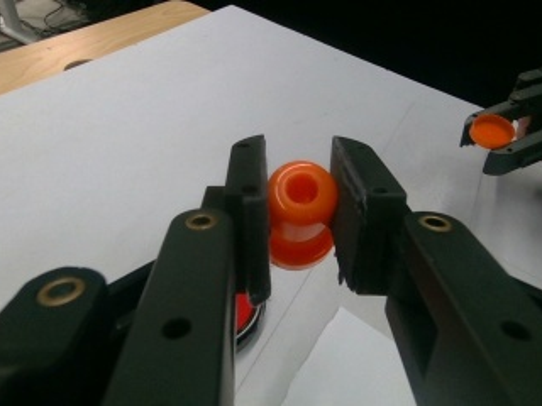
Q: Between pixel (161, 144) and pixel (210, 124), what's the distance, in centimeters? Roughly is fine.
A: The distance is about 5cm.
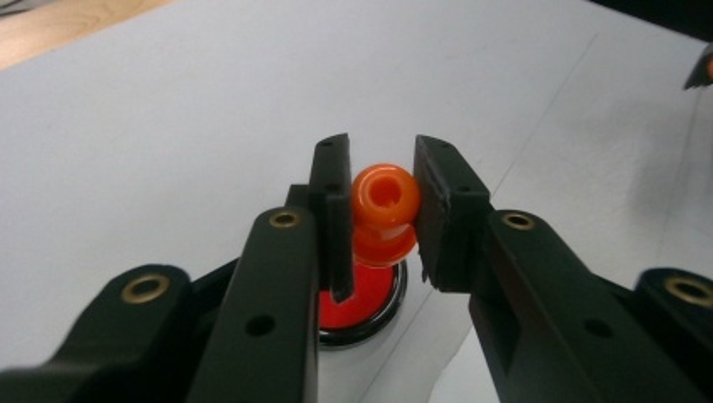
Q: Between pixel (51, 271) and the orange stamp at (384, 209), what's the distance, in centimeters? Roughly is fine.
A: The distance is about 16cm.
